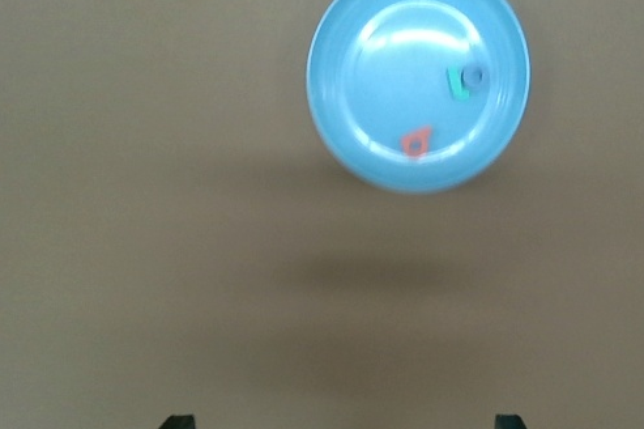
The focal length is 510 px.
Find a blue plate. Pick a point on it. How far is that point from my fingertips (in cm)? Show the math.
Where the fingertips would meet: pixel (347, 426), depth ≈ 16.4 cm
Blue plate: pixel (417, 75), depth ≈ 46.5 cm
Ahead = object depth − fingertip depth = 46.5 − 16.4 = 30.1 cm
Right of the fingertips ≈ 4.6 cm
Down from the fingertips ≈ -20.9 cm
Distance = √(ahead² + right² + down²) = √(30.1² + 4.6² + (-20.9)²) = 36.9 cm
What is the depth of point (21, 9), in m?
0.46
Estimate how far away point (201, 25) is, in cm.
46.2
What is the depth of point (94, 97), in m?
0.49
